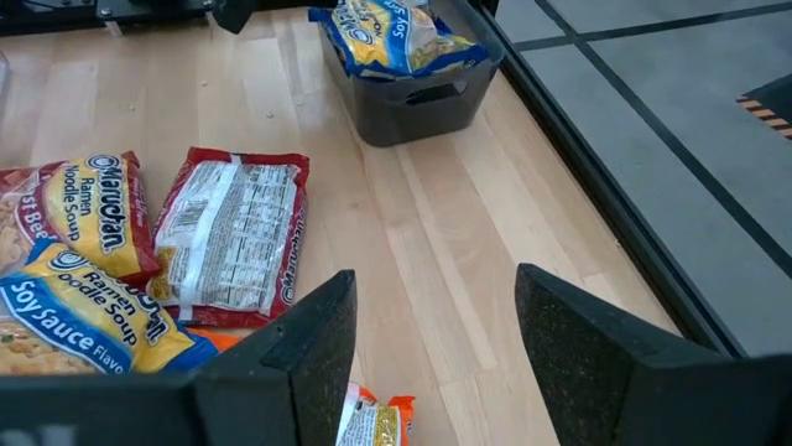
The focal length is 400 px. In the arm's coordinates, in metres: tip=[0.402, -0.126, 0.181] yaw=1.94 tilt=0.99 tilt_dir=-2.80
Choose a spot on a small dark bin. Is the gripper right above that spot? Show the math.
Small dark bin: pixel (415, 97)
Going straight down, the gripper lands at: (400, 409)
Gap right in the image ≈ 0.010 m
Gap up in the image ≈ 0.237 m
Image right, in the arm's axes = (cos(yaw), sin(yaw)) = (cos(1.94), sin(1.94)) = (-0.361, 0.933)
Image up, in the arm's axes = (-sin(yaw), cos(yaw)) = (-0.933, -0.361)
Move = gap right * image right + gap up * image up = 0.010 * (-0.361, 0.933) + 0.237 * (-0.933, -0.361) = (-0.225, -0.076) m
Target = tip + move = (0.402, -0.126) + (-0.225, -0.076) = (0.177, -0.202) m
Length of the move = sqrt((-0.225)^2 + (-0.076)^2) = 0.237 m
Lined up (within 0.02 m)? 0.237 >= 0.02, so no
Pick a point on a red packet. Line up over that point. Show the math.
Red packet: pixel (236, 229)
Going straight down, the gripper lands at: (400, 409)
Gap right in the image ≈ -0.121 m
Gap up in the image ≈ 0.119 m
Image right, in the arm's axes = (cos(yaw), sin(yaw)) = (cos(1.94), sin(1.94)) = (-0.361, 0.933)
Image up, in the arm's axes = (-sin(yaw), cos(yaw)) = (-0.933, -0.361)
Move = gap right * image right + gap up * image up = -0.121 * (-0.361, 0.933) + 0.119 * (-0.933, -0.361) = (-0.067, -0.156) m
Target = tip + move = (0.402, -0.126) + (-0.067, -0.156) = (0.335, -0.282) m
Length of the move = sqrt((-0.067)^2 + (-0.156)^2) = 0.170 m
Already lined up (within 0.02 m)? 0.170 >= 0.02, so no
